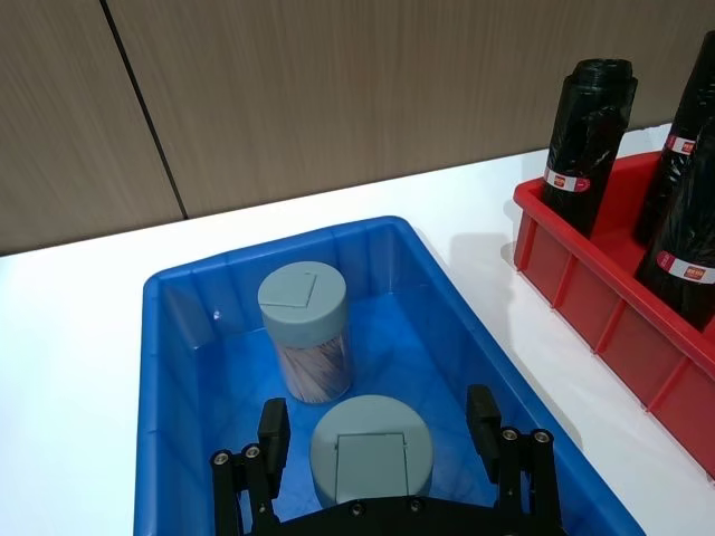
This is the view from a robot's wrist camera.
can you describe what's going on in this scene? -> a black gripper is reaching over a blue bin that holds two containers with grey-green lids, on a white surface. to the right there's a red bin with black plastic rolls standing in it, and a wood-look panel is behind everything.
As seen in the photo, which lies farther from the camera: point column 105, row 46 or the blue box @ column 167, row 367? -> point column 105, row 46
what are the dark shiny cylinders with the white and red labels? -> they look like rolls of black plastic bags.
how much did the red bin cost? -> i can't tell the price of the red bin from a photo.
